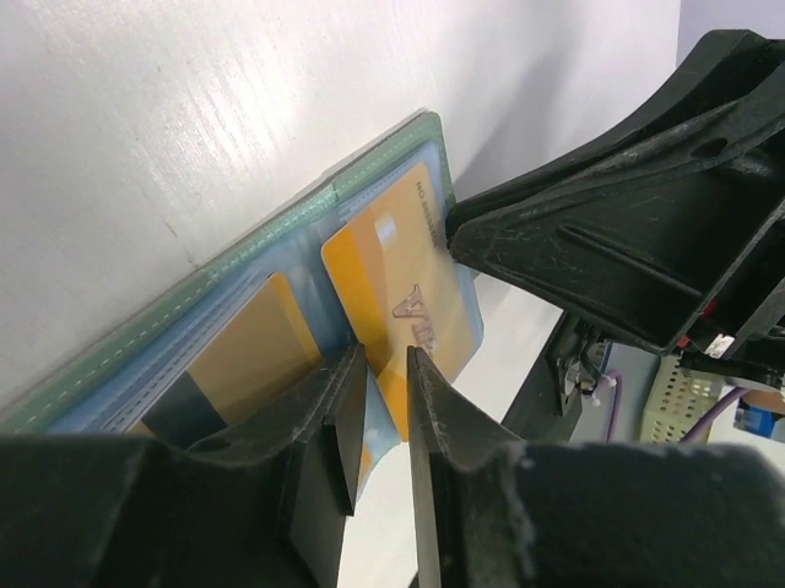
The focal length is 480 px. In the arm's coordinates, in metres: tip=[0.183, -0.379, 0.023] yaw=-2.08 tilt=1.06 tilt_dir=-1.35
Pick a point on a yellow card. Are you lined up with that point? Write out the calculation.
Yellow card: at (388, 262)
Spot straight below the gripper: (381, 345)
Gap right in the image ~ 0.002 m
Gap up in the image ~ 0.027 m
Image right, in the arm's axes = (cos(yaw), sin(yaw)) = (cos(-2.08), sin(-2.08)) = (-0.487, -0.873)
Image up, in the arm's axes = (-sin(yaw), cos(yaw)) = (0.873, -0.487)
Move = gap right * image right + gap up * image up = 0.002 * (-0.487, -0.873) + 0.027 * (0.873, -0.487) = (0.023, -0.015) m
Target = tip + move = (0.183, -0.379) + (0.023, -0.015) = (0.206, -0.394) m
Length of the move = sqrt(0.023**2 + (-0.015)**2) = 0.027 m
Lined up (within 0.02 m)? 0.027 >= 0.02, so no
